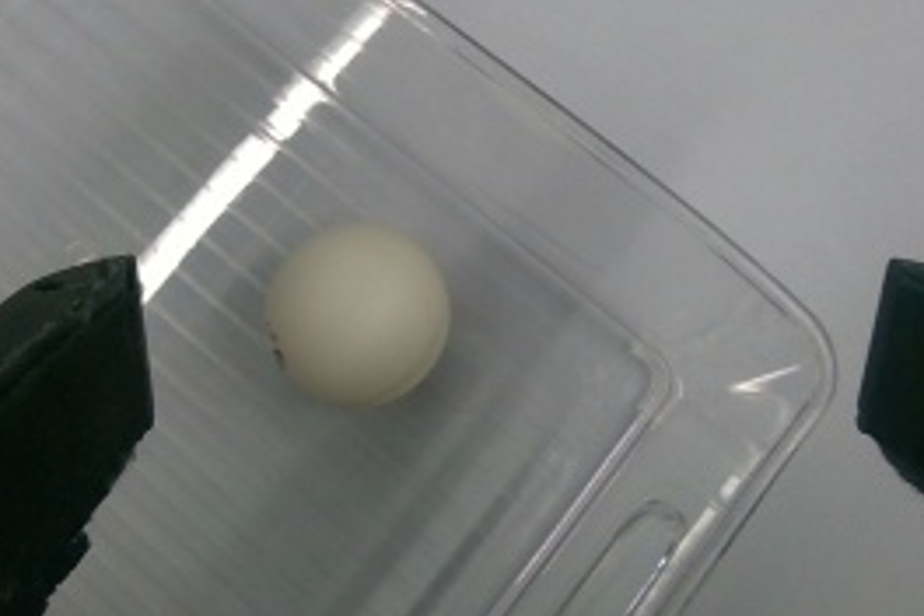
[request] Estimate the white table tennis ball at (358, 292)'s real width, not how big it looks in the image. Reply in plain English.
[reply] 4.1 cm
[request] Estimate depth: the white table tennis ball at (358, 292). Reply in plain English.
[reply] It's about 16.8 cm away.
